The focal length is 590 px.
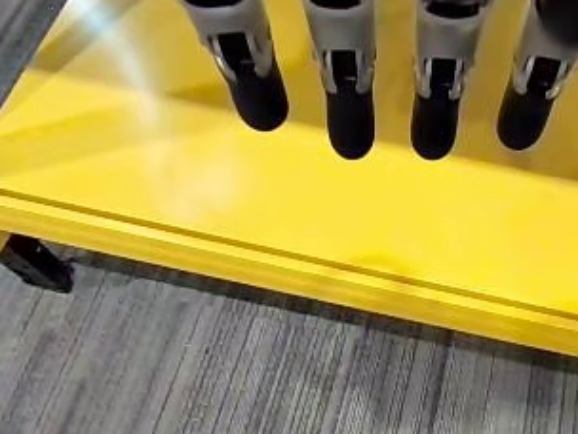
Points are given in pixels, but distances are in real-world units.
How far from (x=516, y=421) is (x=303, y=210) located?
314mm

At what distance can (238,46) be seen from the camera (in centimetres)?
14.0

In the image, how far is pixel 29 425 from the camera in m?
0.626

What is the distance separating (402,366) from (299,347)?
111 mm

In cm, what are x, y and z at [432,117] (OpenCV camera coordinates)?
(4.4, -3.1, 18.5)

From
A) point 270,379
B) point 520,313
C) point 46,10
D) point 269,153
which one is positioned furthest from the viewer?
point 46,10

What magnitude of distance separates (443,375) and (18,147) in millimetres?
430

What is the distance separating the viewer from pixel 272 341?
24.89 inches

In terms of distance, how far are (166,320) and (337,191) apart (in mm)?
289

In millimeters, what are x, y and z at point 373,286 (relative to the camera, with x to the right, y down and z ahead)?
(60, 49, 420)

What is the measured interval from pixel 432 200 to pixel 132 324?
0.372 metres

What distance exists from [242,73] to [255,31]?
0.019 m

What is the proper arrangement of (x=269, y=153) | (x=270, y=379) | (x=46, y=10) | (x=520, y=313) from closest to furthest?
(x=520, y=313) < (x=269, y=153) < (x=270, y=379) < (x=46, y=10)

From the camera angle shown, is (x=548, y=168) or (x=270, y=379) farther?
(x=270, y=379)

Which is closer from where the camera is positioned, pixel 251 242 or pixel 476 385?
pixel 251 242

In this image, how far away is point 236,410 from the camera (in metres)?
0.601

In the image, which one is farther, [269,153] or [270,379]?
[270,379]

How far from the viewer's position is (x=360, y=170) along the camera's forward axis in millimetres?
475

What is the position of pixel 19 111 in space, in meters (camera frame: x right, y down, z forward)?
(-0.213, -0.081, 0.546)

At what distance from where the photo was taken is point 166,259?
482 mm

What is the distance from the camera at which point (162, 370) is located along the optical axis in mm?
635

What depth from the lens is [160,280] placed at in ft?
2.253

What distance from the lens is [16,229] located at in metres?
0.519
